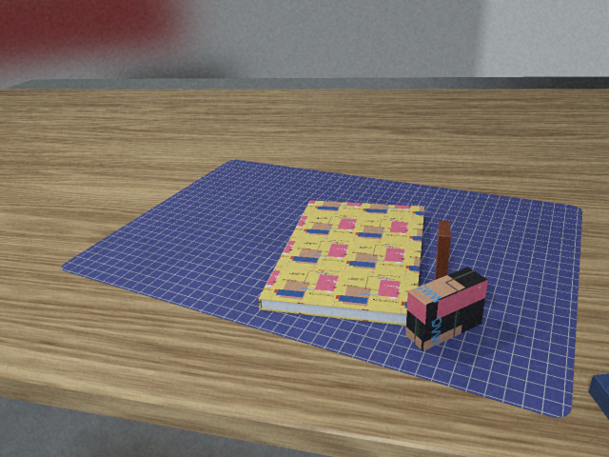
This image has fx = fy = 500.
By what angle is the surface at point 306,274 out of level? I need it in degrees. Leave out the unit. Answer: 0
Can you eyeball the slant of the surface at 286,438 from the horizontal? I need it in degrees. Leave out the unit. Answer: 90
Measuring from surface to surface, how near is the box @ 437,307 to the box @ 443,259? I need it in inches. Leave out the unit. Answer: 1.2
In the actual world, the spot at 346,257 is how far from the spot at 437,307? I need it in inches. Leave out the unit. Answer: 5.9
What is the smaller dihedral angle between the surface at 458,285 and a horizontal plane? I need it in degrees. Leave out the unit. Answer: 1
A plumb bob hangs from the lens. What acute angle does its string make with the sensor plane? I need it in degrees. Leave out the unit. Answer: 29
